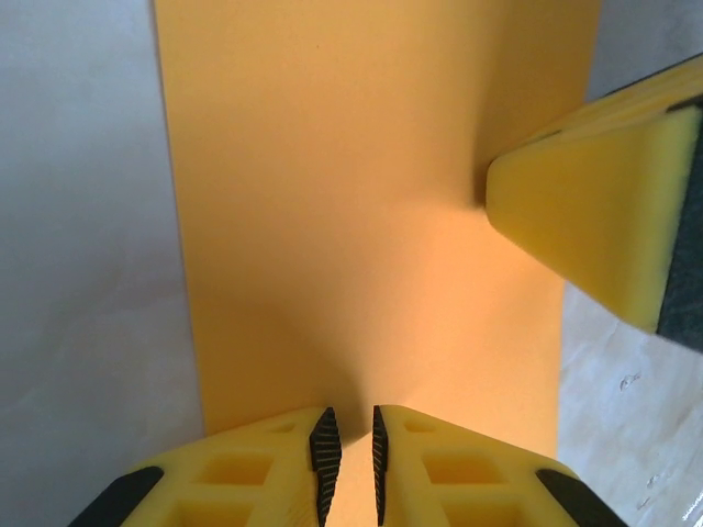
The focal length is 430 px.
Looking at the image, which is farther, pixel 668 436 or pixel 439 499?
pixel 668 436

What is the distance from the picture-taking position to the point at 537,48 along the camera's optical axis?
0.098m

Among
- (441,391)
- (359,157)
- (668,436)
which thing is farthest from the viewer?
(668,436)

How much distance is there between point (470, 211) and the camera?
0.322 feet

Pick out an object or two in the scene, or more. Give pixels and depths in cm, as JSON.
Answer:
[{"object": "paper", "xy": [363, 220], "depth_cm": 8.4}]

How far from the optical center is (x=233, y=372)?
0.078 m

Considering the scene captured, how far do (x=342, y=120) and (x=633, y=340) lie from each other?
0.455 ft

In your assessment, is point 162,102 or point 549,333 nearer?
point 162,102

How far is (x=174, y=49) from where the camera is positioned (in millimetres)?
62

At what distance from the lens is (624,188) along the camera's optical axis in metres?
0.065

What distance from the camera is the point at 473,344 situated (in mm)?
109

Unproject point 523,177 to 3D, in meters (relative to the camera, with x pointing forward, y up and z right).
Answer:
(0.084, 0.018, 0.035)

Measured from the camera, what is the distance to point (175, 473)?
6.2 centimetres

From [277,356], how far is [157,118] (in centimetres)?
4.5

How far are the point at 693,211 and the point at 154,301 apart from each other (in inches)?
3.20

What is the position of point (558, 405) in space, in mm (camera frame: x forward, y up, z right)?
(137, -44, 68)

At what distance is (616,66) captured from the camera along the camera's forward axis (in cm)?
11.4

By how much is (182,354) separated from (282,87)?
48 millimetres
